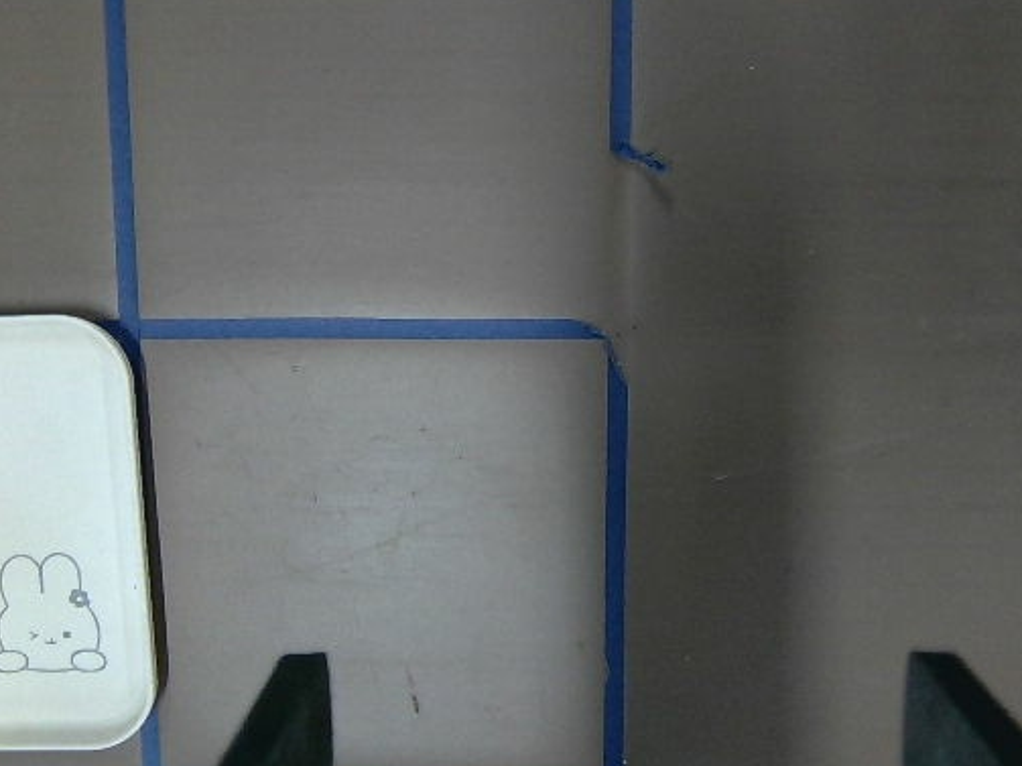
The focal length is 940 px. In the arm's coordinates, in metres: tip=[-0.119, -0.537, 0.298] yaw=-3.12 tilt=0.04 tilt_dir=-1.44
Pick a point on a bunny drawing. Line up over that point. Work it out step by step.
Bunny drawing: at (49, 632)
Spot straight below the gripper: (587, 406)
Gap right in the picture ≈ -0.277 m
Gap up in the picture ≈ -0.113 m
Picture right, in the arm's axes = (cos(yaw), sin(yaw)) = (cos(-3.12), sin(-3.12)) = (-1.000, -0.022)
Picture up, in the arm's axes = (-sin(yaw), cos(yaw)) = (0.022, -1.000)
Move = gap right * picture right + gap up * picture up = -0.277 * (-1.000, -0.022) + (-0.113) * (0.022, -1.000) = (0.275, 0.119) m
New position = tip + move = (-0.119, -0.537) + (0.275, 0.119) = (0.156, -0.418) m
Length of the move = sqrt(0.275^2 + 0.119^2) = 0.300 m
Lined up to begin with (within 0.02 m)? 0.300 >= 0.02, so no
